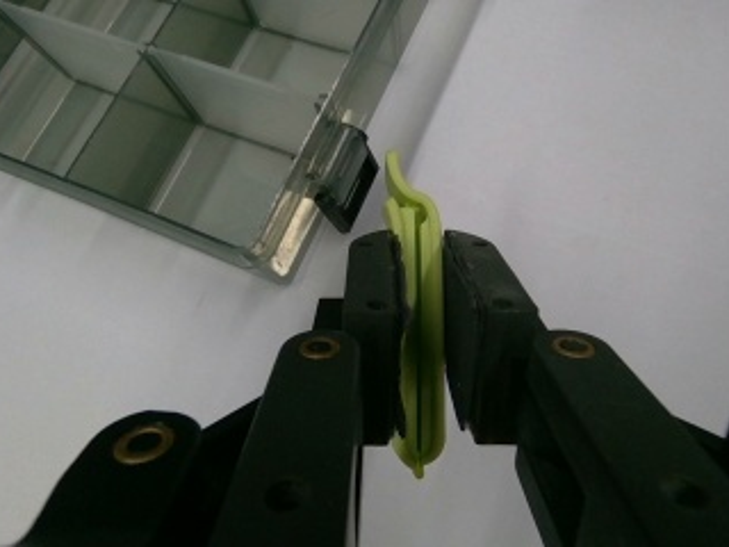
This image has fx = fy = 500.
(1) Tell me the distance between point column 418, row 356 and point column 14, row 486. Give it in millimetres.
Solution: 153
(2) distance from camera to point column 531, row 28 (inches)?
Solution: 7.3
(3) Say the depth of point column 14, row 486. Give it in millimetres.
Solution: 164
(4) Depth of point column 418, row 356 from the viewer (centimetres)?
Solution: 8.9
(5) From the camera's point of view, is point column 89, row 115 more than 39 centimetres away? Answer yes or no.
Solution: No.
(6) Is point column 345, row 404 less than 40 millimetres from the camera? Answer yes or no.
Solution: No.
